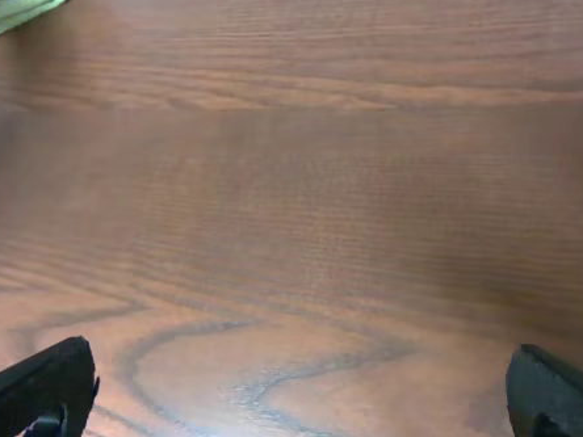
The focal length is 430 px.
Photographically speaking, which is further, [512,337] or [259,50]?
[259,50]

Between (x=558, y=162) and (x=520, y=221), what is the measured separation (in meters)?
0.051

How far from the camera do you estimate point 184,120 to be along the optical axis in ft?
1.262

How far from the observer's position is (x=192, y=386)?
0.282m

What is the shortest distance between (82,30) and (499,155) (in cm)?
45.9

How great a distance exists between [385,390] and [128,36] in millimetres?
429

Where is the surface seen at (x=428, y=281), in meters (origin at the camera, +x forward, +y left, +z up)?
(0.271, -0.088, -0.040)

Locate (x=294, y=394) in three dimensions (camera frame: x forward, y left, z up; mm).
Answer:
(264, -2, -109)

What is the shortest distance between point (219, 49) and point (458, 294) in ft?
1.019

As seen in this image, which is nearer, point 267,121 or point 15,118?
point 267,121

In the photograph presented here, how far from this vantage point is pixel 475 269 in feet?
0.874

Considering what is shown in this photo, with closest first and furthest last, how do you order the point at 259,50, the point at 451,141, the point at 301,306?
1. the point at 301,306
2. the point at 451,141
3. the point at 259,50

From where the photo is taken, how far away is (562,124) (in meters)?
0.291

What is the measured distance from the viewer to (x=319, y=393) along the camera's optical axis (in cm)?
26.0

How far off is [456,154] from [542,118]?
0.212 ft

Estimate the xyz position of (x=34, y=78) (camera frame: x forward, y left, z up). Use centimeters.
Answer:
(46.9, 28.2, 15.5)

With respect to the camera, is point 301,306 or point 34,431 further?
point 301,306

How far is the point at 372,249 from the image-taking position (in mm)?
289

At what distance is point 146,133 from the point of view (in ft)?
1.280

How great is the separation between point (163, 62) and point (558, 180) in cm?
36.1

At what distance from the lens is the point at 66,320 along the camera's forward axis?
0.329 metres

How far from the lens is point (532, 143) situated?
0.291m

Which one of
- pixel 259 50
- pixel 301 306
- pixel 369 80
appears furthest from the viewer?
pixel 259 50
